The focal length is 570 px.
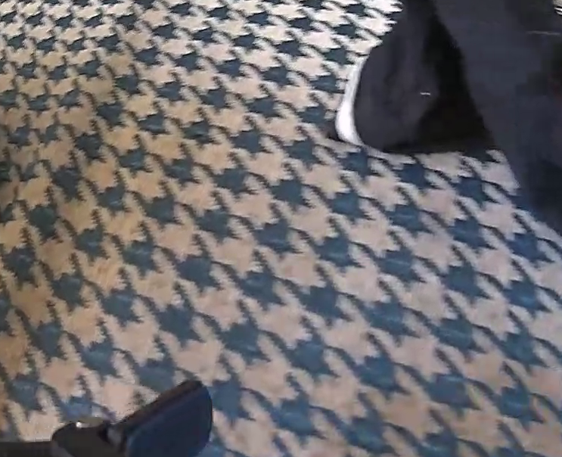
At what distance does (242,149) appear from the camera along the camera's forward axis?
0.803 ft

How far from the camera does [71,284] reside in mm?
211

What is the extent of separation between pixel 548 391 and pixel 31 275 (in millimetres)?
199

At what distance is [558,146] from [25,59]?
0.927 ft

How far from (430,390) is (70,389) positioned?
0.126 metres

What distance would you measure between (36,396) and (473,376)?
15.5cm

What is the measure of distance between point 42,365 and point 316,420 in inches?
4.00

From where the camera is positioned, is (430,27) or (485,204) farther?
(485,204)

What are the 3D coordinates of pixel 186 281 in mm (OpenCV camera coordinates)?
(-36, 19, 208)

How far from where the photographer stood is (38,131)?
0.847ft

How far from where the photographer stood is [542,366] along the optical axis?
180mm

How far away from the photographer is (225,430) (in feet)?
0.576

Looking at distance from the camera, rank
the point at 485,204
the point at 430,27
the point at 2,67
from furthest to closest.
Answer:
the point at 2,67 → the point at 485,204 → the point at 430,27

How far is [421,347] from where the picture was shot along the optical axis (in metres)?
0.188

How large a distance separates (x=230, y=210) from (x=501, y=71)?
116mm

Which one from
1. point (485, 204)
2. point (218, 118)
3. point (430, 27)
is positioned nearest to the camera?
point (430, 27)

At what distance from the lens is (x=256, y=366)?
0.188 meters

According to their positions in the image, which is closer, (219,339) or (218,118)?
(219,339)

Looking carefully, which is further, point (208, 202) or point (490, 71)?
point (208, 202)

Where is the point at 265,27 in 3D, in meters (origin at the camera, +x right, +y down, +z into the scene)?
(-0.012, -0.108, 0.292)

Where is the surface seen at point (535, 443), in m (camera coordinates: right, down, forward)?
(0.083, 0.072, 0.164)

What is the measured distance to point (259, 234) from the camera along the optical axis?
219mm

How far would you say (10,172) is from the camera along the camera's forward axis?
0.815 feet
